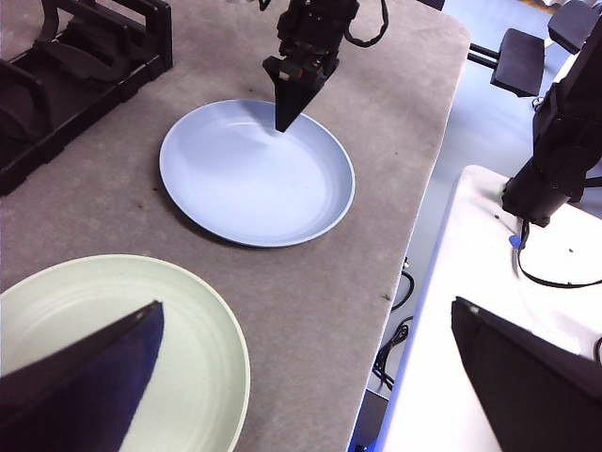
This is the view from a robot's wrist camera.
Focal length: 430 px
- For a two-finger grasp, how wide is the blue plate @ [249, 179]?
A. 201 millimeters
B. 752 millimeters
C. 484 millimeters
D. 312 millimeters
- A
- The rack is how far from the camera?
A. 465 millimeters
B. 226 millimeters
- A
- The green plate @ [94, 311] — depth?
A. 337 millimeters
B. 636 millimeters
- A
